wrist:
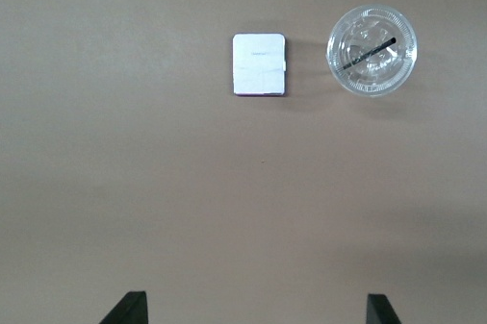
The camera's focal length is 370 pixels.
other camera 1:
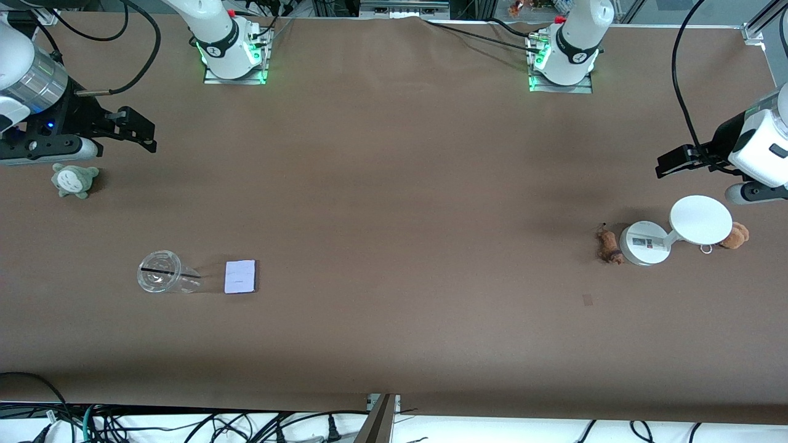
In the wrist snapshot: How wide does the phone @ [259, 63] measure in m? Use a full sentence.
Width-wise, the phone @ [259, 63] comes in at 0.078 meters.
